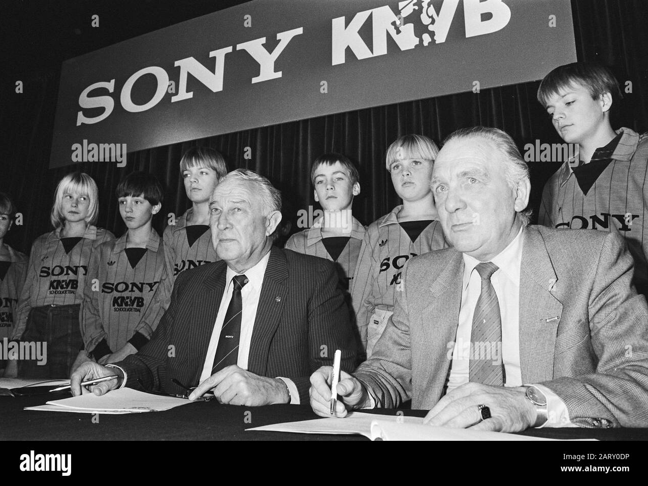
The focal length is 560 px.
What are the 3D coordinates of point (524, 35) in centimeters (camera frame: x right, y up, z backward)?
(121, 124, -337)

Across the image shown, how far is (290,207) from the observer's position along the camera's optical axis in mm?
3963

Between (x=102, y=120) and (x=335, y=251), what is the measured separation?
265cm

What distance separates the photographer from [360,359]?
3213 millimetres

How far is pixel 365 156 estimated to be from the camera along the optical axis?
3830 millimetres

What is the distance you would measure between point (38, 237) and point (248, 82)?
6.97ft

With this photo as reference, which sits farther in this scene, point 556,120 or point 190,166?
point 190,166

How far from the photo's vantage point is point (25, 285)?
4.20 metres

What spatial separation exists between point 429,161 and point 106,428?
2636 mm

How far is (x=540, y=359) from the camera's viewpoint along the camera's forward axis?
152 centimetres

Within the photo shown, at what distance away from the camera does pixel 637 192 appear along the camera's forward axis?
2.67m

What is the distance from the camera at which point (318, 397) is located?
1.34m

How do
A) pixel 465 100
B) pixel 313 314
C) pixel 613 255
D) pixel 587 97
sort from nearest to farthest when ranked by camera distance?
pixel 613 255 < pixel 313 314 < pixel 587 97 < pixel 465 100

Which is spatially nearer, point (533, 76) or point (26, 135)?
point (533, 76)

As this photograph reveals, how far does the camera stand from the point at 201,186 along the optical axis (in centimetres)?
408

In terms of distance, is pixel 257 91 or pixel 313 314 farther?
pixel 257 91

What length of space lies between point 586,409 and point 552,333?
0.35m

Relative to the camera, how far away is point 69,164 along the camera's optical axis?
5.04 meters

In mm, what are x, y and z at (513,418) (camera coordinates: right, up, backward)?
(367, -339, -1087)

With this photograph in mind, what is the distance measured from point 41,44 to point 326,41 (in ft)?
8.99

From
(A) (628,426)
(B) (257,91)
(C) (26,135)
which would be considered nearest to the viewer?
(A) (628,426)

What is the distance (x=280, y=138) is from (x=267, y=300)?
2.18 metres

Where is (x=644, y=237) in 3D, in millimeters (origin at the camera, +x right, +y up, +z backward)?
(1488, 26, -2610)
